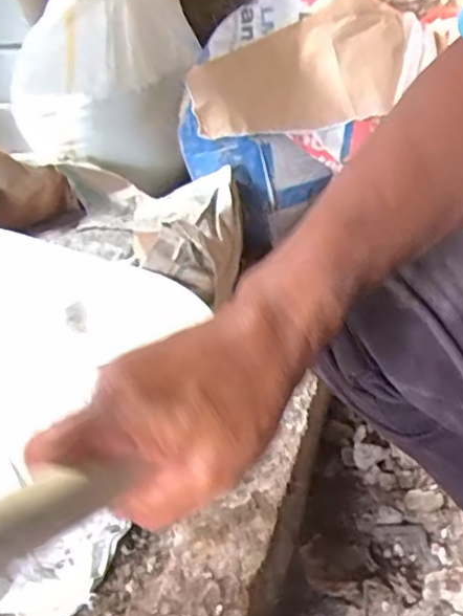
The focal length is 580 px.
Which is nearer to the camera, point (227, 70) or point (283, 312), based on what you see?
point (283, 312)

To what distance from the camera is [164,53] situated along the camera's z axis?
900 mm

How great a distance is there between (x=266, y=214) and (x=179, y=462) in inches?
27.74

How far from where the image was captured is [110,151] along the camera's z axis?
37.35 inches

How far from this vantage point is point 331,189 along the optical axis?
31.3cm

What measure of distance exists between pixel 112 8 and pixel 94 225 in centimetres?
28.8

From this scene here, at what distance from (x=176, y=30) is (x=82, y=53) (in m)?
0.150

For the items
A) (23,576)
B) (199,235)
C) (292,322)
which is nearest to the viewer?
(292,322)

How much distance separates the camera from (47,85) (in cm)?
91.3

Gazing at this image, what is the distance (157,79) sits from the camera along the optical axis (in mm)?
920

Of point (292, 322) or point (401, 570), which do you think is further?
point (401, 570)

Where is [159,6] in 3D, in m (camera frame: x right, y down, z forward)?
(-0.101, -0.432, 0.836)

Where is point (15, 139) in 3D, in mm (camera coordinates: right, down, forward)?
(-395, -312, 1115)

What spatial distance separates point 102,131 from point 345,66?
0.385 m

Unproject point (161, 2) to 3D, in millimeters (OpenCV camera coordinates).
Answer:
(-98, -437, 835)

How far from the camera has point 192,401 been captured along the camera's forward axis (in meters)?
0.245

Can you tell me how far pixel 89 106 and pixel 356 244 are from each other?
2.374ft

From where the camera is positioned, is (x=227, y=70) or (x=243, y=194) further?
(x=243, y=194)

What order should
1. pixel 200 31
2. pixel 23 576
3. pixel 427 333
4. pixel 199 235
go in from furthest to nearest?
pixel 200 31 → pixel 199 235 → pixel 23 576 → pixel 427 333

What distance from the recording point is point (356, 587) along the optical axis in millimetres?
600

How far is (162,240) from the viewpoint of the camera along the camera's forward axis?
0.747 metres

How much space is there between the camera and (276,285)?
11.12 inches

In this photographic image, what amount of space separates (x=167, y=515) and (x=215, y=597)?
284 millimetres
